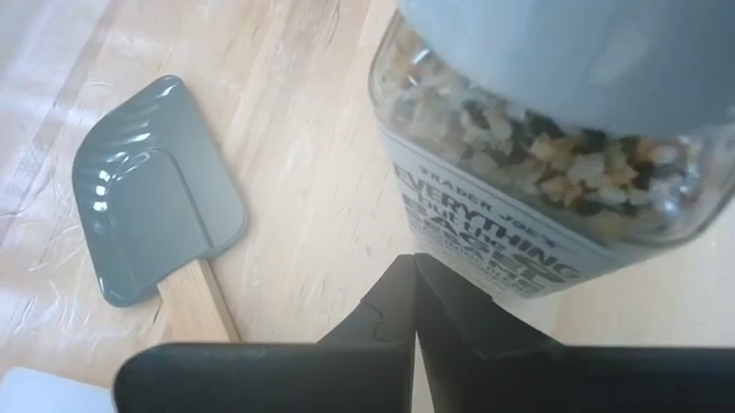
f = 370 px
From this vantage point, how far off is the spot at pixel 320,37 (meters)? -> 0.164 metres
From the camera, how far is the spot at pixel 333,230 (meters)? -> 0.137 metres
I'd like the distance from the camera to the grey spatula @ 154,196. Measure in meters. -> 0.148 metres
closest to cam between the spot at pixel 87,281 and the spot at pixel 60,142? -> the spot at pixel 87,281
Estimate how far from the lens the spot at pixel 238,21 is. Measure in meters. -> 0.176 metres
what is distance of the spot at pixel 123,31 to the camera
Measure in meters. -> 0.190 metres
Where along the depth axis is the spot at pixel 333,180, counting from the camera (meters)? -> 0.142 metres
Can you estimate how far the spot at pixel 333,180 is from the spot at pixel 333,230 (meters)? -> 0.019 metres
